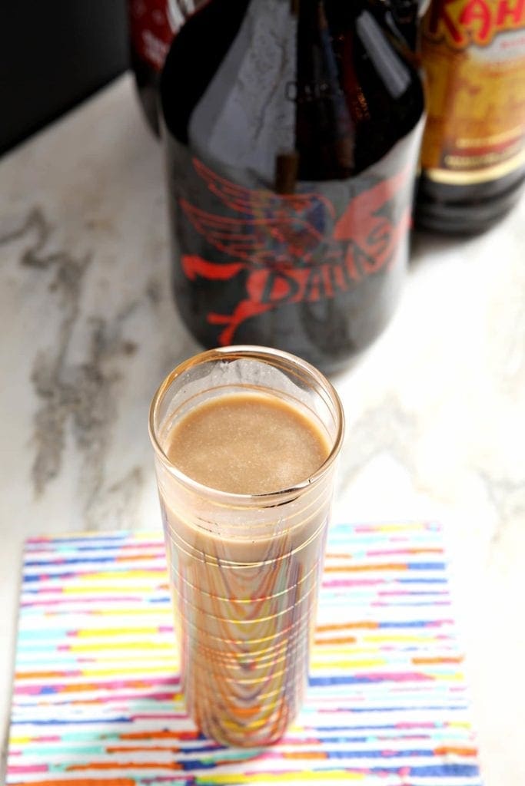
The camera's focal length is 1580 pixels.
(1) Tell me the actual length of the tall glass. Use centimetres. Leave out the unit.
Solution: 14.0
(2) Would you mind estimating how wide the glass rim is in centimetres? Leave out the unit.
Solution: 5.5
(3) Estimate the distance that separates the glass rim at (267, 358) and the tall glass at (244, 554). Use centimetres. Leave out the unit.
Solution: 7.0
